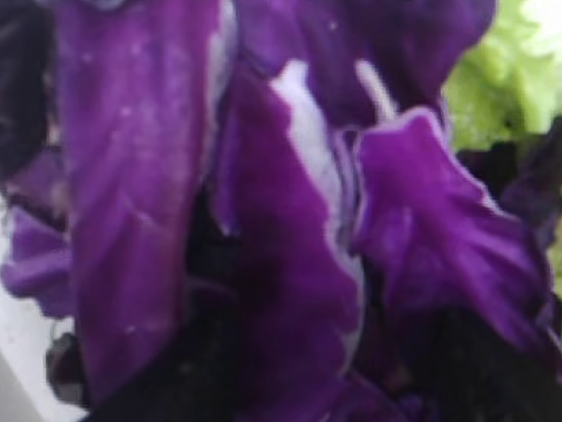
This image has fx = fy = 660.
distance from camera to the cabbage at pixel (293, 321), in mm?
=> 113 millimetres
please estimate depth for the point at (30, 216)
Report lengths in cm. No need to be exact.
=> 10 centimetres
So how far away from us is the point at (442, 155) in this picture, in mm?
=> 104 millimetres
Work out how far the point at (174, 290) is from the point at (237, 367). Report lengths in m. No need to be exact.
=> 0.02 metres
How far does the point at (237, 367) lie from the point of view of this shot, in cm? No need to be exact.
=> 12 centimetres
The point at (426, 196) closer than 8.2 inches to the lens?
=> yes
